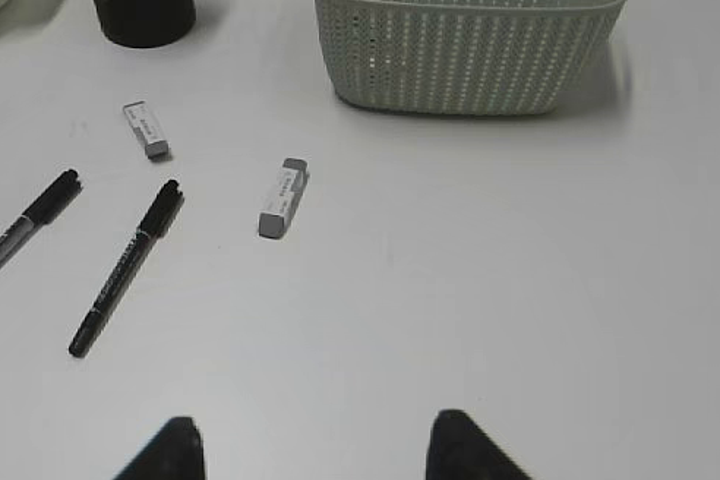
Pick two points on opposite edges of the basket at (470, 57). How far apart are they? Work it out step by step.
Actual size ~ 18.0 cm
Edges: (322, 57), (591, 57)
Size in the image = 591 - 322 = 269 px
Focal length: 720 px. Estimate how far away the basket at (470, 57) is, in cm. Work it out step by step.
Distance = focal length * actual size / size in the image = 720 * 18.0 / 269 = 48.2 cm
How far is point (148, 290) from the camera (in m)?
0.43
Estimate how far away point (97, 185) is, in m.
0.48
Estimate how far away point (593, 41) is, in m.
0.47
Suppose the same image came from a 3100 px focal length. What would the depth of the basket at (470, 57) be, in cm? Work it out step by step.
Distance = focal length * actual size / size in the image = 3100 * 18.0 / 269 = 207.4 cm
